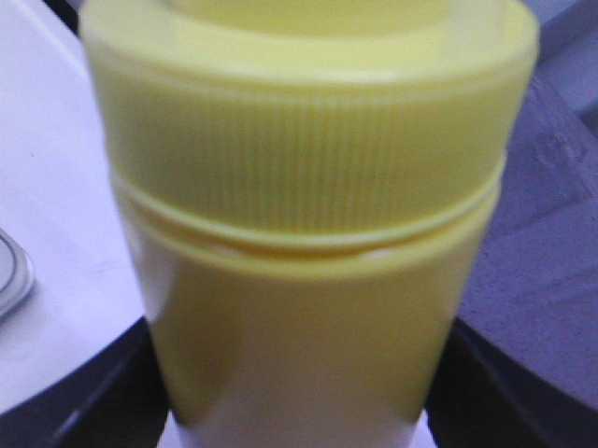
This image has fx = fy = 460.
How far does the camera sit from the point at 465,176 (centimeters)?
7.1 cm.
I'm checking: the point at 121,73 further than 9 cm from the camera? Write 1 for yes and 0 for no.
0
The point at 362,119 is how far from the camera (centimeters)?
5.2 cm.
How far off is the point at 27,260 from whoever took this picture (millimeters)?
250 mm.
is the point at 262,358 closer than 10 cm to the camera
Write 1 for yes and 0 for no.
1
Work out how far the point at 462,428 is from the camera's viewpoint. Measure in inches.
3.4 in.
